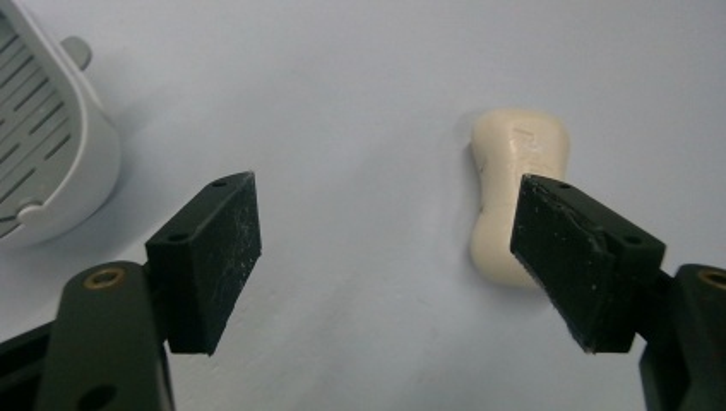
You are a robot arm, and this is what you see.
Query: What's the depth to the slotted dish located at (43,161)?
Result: 167 millimetres
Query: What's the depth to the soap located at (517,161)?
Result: 176 millimetres
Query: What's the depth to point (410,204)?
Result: 201 millimetres
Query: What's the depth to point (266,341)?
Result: 175 millimetres
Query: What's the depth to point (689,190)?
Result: 209 millimetres
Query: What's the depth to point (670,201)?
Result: 207 millimetres
